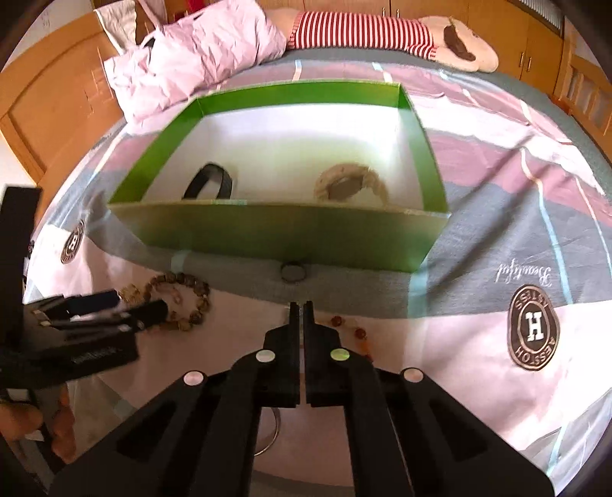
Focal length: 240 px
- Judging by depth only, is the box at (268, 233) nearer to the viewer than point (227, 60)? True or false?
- True
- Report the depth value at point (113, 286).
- About 20.1cm
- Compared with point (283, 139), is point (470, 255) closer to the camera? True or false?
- True
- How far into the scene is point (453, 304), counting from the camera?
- About 15.1cm
